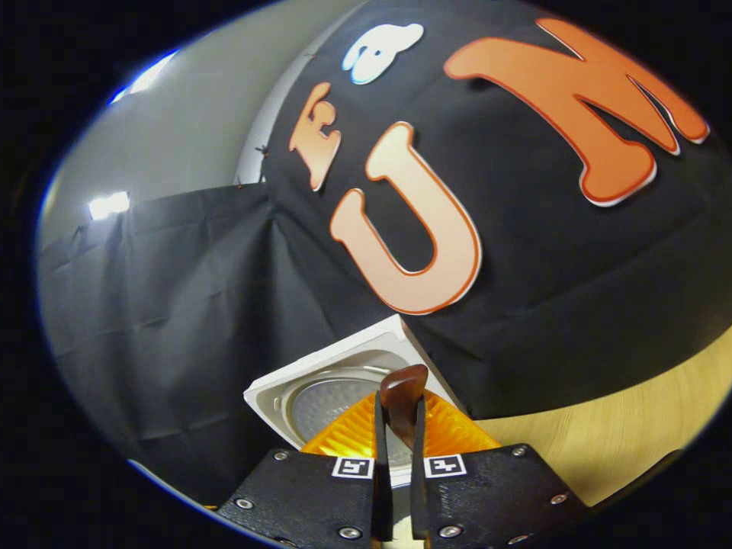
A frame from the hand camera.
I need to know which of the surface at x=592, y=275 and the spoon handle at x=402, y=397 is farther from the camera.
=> surface at x=592, y=275
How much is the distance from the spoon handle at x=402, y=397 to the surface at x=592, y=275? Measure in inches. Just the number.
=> 10.2
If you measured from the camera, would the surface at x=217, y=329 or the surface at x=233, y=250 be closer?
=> surface at x=217, y=329
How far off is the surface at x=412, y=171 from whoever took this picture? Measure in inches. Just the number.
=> 12.7
